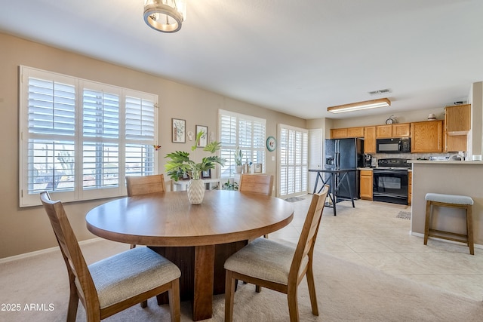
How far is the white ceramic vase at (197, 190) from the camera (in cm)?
167.2
